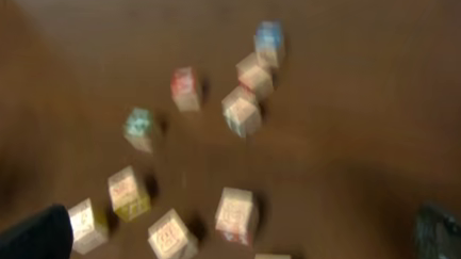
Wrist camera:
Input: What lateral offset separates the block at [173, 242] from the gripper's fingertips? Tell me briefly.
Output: Roughly 56 millimetres to the left for the block at [173, 242].
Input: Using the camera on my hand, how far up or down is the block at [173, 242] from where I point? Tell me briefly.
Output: I'd say 165 millimetres down.
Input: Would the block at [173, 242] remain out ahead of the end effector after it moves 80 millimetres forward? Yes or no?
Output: Yes
